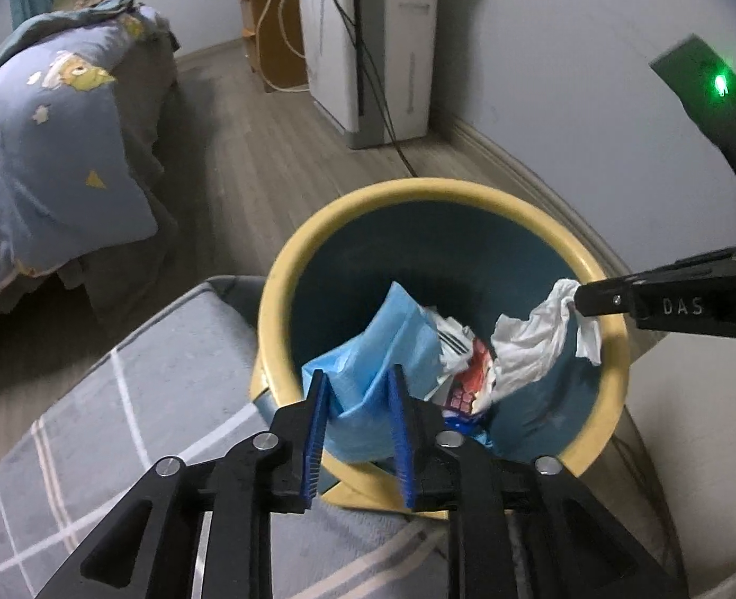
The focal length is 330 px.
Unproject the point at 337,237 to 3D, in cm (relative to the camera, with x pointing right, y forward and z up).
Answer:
(-2.4, 25.2, 4.8)

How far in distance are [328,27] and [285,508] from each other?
866 mm

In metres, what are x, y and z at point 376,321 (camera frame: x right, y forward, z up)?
(0.003, 0.133, -0.009)

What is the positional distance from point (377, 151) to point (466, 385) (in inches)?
25.29

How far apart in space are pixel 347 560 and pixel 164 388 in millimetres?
168

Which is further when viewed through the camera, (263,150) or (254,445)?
(263,150)

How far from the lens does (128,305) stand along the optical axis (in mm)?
498

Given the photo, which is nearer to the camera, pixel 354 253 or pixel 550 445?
pixel 550 445

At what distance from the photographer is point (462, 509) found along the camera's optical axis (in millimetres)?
54

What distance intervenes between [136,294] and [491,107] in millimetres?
858

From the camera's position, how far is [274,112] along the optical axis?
957 millimetres

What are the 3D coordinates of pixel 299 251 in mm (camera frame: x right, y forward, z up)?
(-48, 223, 34)

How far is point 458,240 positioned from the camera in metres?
0.303

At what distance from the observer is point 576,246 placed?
227mm

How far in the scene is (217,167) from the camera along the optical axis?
76.2 centimetres

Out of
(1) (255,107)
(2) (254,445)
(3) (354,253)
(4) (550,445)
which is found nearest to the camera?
(2) (254,445)

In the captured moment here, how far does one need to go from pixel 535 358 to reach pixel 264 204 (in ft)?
2.078

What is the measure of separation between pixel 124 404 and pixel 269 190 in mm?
599

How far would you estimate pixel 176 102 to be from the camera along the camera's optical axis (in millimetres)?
1176

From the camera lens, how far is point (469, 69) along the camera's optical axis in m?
0.614

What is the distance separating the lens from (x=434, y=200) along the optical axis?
0.270 metres

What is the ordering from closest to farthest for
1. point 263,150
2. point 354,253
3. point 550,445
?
point 550,445, point 354,253, point 263,150

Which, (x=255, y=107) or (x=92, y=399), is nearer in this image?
(x=92, y=399)
